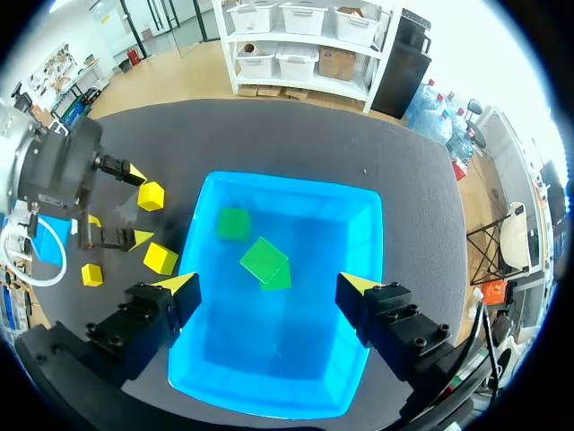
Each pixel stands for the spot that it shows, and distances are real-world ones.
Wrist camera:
| the spot at (233, 173)–the spot at (277, 193) distance | 4.5 centimetres. |
| d(the spot at (234, 68), the spot at (369, 145)) | 141.9 centimetres. |
| farther from viewpoint the spot at (369, 145) vs the spot at (408, 108) | The spot at (408, 108). |
